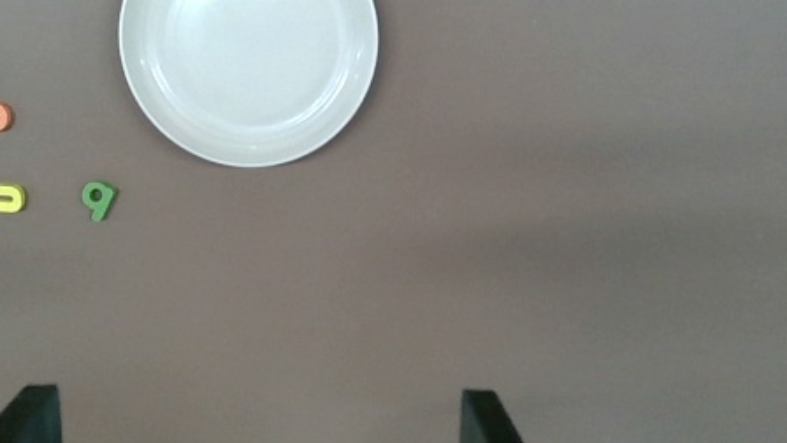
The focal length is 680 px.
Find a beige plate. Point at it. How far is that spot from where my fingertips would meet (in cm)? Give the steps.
Where the fingertips would meet: pixel (267, 405), depth ≈ 16.4 cm
Beige plate: pixel (250, 37), depth ≈ 54.1 cm
Ahead = object depth − fingertip depth = 54.1 − 16.4 = 37.7 cm
Right of the fingertips ≈ -3.8 cm
Down from the fingertips ≈ -15.5 cm
Distance = √(ahead² + right² + down²) = √(37.7² + (-3.8)² + (-15.5)²) = 40.9 cm
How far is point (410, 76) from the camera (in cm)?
55.2
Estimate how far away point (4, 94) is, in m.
0.56
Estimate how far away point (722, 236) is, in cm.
58.0
